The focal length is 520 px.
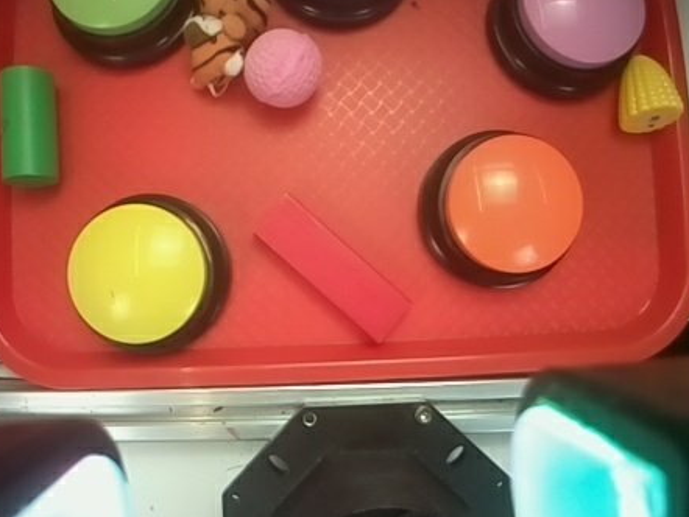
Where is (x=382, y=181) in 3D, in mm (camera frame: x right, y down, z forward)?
(21, -43, 290)

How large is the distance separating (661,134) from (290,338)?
0.25 meters

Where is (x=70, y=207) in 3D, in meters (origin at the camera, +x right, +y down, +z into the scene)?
(-0.153, -0.029, 0.280)

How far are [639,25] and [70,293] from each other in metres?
0.33

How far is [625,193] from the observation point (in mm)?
301

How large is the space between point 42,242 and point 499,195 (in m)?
0.25

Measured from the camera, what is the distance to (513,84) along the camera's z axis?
29.9 centimetres

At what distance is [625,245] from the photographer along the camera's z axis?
0.983ft

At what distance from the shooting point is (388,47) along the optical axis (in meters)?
0.29

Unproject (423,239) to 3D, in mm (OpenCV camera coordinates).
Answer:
(44, -11, 289)

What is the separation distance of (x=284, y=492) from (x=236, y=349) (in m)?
0.08

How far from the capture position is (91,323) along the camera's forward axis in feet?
0.82

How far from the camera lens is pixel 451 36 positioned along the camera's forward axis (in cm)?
29.7

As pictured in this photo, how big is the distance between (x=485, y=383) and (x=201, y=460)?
0.16 m

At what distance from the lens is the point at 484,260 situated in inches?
10.39

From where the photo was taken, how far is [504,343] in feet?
0.94

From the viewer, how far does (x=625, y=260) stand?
0.30m

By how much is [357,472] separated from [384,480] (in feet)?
0.06
